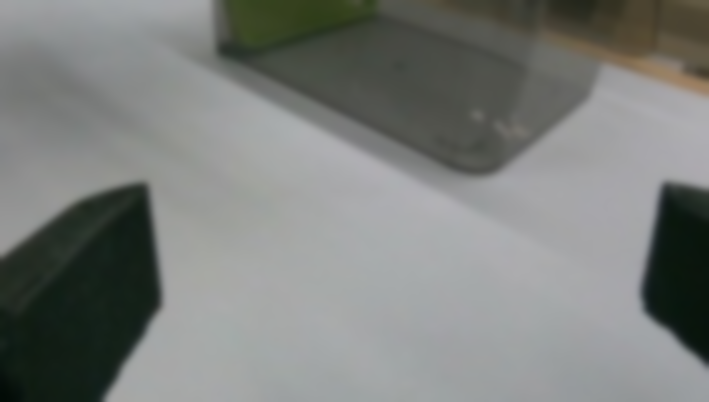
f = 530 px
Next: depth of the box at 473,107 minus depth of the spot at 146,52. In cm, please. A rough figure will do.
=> -11 cm
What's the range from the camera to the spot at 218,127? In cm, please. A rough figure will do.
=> 29 cm
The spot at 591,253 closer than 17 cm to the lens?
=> no
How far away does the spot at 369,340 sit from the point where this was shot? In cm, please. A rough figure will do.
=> 18 cm
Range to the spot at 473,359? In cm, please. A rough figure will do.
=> 18 cm
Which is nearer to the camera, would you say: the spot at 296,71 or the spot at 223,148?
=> the spot at 223,148
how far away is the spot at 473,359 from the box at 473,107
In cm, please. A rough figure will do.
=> 12 cm
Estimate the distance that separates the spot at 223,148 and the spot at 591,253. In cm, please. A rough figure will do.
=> 18 cm
